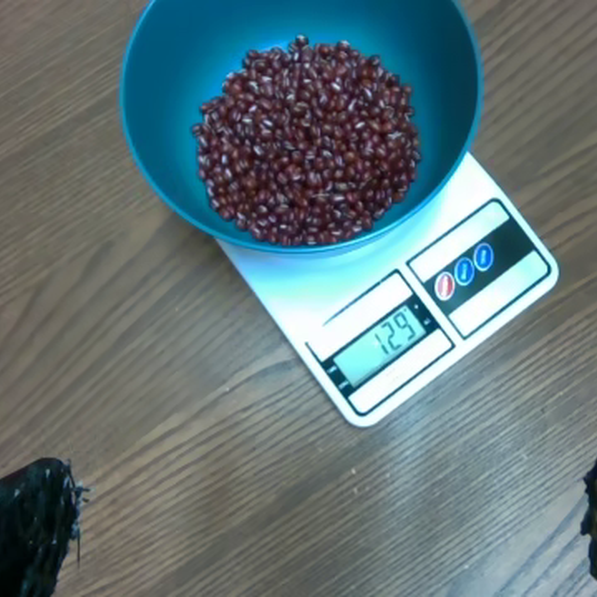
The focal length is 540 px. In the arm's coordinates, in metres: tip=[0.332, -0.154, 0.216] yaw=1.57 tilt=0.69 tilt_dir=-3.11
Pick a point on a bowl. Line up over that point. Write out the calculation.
Bowl: pixel (163, 100)
Where the gripper would land: (347, 446)
Offset right in the image ≈ -0.094 m
Offset up in the image ≈ 0.174 m
Image right, in the arm's axes = (cos(yaw), sin(yaw)) = (cos(1.57), sin(1.57)) = (0.001, 1.000)
Image up, in the arm's axes = (-sin(yaw), cos(yaw)) = (-1.000, 0.001)
Move = offset right × image right + offset up × image up = -0.094 × (0.001, 1.000) + 0.174 × (-1.000, 0.001) = (-0.174, -0.094) m
Target = tip + move = (0.332, -0.154) + (-0.174, -0.094) = (0.158, -0.248) m
Length of the move = √((-0.174)² + (-0.094)²) = 0.198 m
Lined up before moving (within 0.02 m)? 0.198 ≥ 0.02, so no
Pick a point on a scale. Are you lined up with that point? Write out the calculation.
Scale: pixel (509, 291)
Where the gripper would land: (347, 446)
Offset right in the image ≈ 0.094 m
Offset up in the image ≈ 0.088 m
Image right, in the arm's axes = (cos(yaw), sin(yaw)) = (cos(1.57), sin(1.57)) = (0.001, 1.000)
Image up, in the arm's axes = (-sin(yaw), cos(yaw)) = (-1.000, 0.001)
Move = offset right × image right + offset up × image up = 0.094 × (0.001, 1.000) + 0.088 × (-1.000, 0.001) = (-0.088, 0.094) m
Target = tip + move = (0.332, -0.154) + (-0.088, 0.094) = (0.244, -0.060) m
Length of the move = √((-0.088)² + 0.094²) = 0.129 m
Lined up (within 0.02 m)? 0.129 ≥ 0.02, so no
